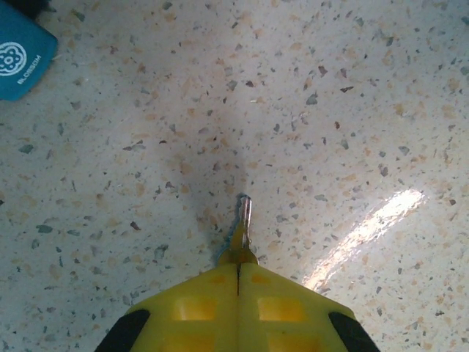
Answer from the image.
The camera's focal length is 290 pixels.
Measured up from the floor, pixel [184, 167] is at 0 mm.
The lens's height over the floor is 94 mm.
